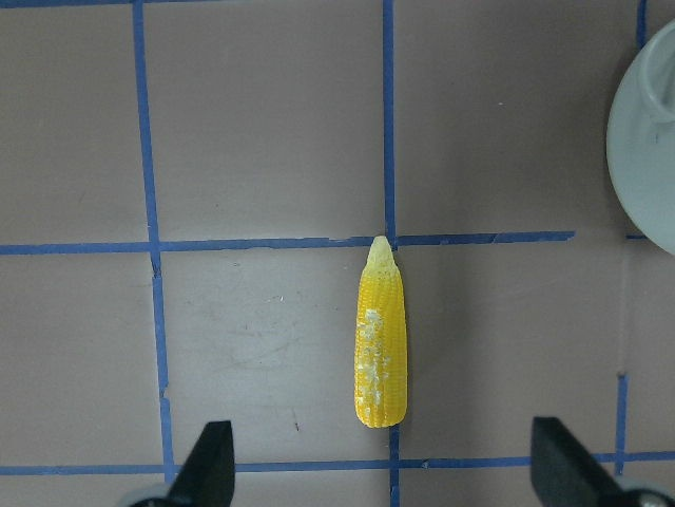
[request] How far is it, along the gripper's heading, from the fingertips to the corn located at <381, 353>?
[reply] 30.8 centimetres
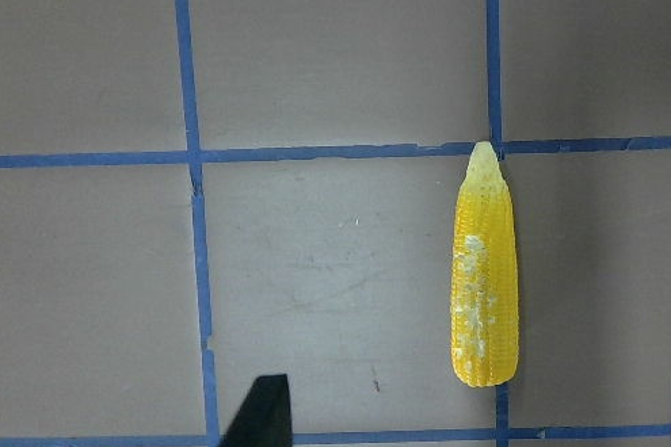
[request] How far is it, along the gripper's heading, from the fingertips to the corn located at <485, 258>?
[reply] 31.1 centimetres
